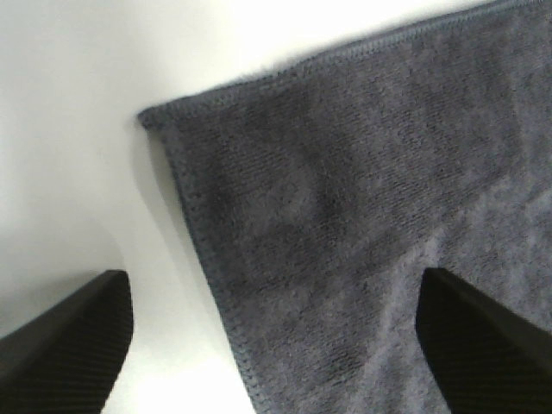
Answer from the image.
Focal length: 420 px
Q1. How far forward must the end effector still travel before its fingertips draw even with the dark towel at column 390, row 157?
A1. Estimated 5.3 centimetres.

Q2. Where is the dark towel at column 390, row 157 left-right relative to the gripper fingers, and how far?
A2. That's 4.5 centimetres to the right.

